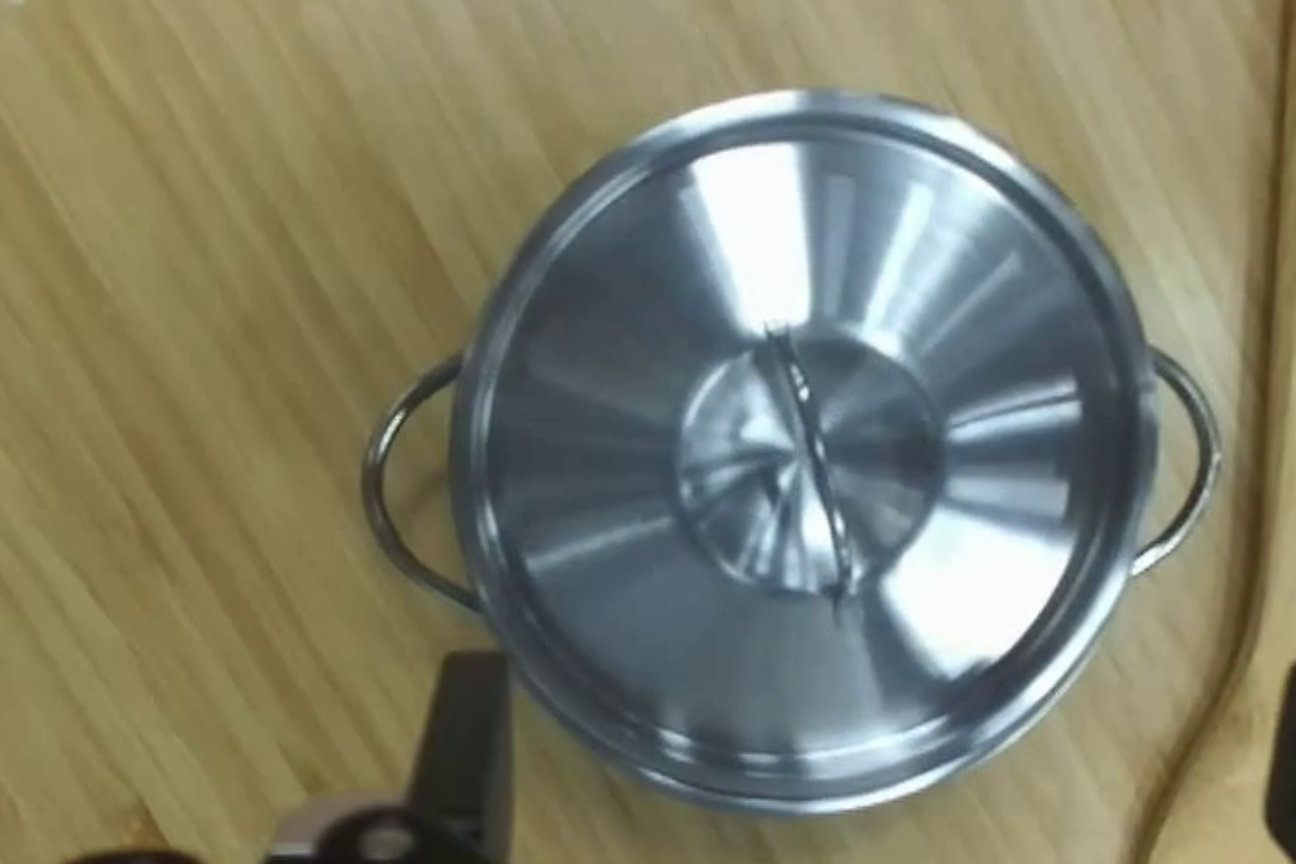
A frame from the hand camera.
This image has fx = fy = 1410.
**Question:** For a two-finger grasp, how wide is the lid located at (807, 390) in inches? Digits only.
**Answer:** 4.7

**Question:** camera to the lid located at (807, 390) distance pls
Measure in inches. Digits only.
**Answer:** 9.1

